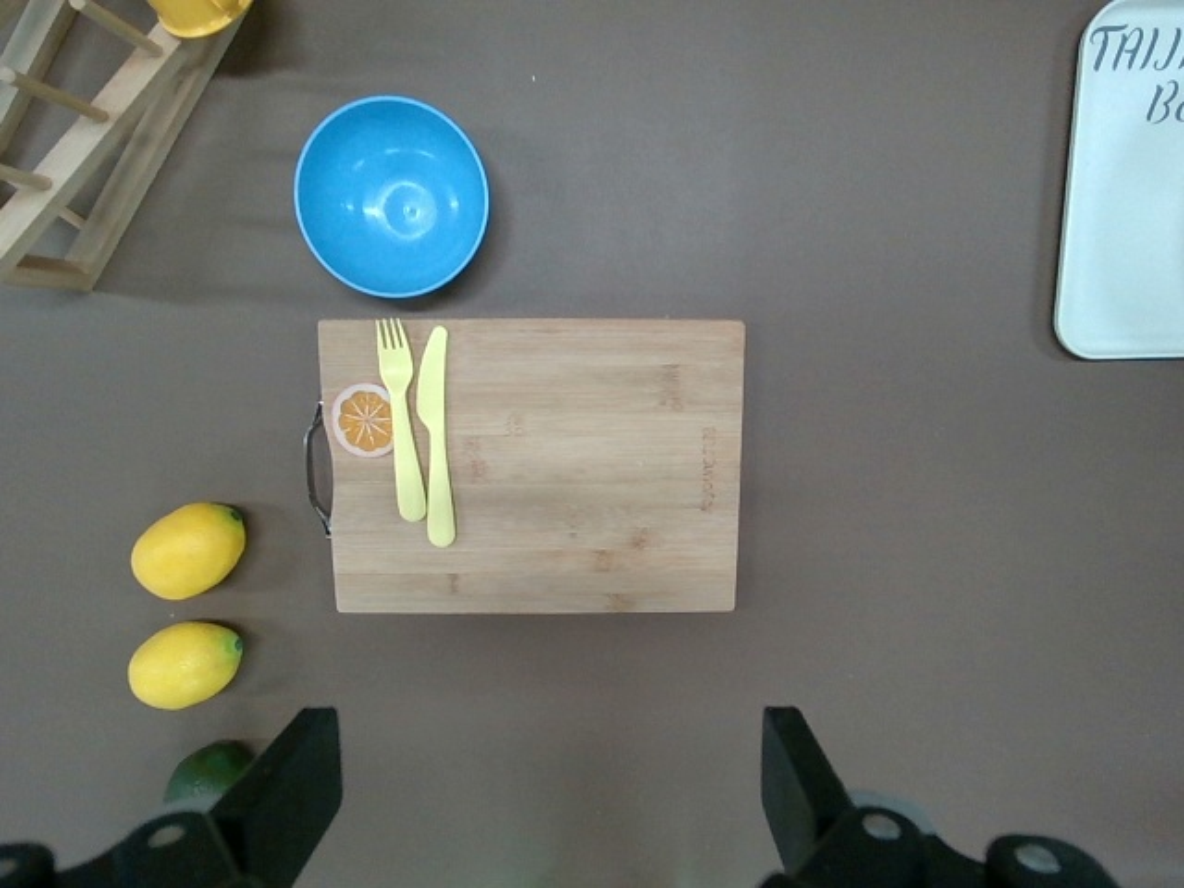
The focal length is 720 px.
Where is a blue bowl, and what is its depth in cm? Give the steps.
Location: (393, 185)
Edge pixels: (391, 97), (391, 296)
Apparent size = 296 − 97 = 199 px
Actual size ≈ 13.4 cm
Depth = focal length × actual size ÷ apparent size = 720 × 13.4 ÷ 199 = 48.5 cm
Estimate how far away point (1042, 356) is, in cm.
57.4
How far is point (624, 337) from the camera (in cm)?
55.1
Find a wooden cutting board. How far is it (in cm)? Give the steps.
Location: (594, 430)
Edge pixels: (332, 467), (739, 467)
Apparent size = 739 − 332 = 407 px
Actual size ≈ 32.1 cm
Depth = focal length × actual size ÷ apparent size = 720 × 32.1 ÷ 407 = 56.8 cm
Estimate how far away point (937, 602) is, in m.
0.61
